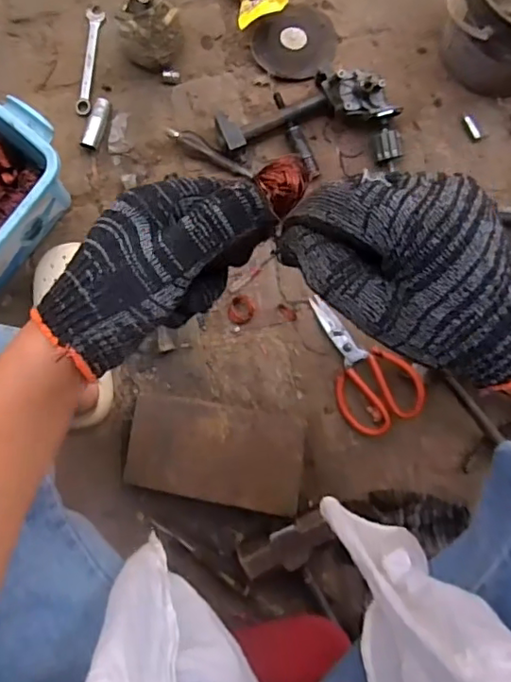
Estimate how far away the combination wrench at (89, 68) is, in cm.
87.8
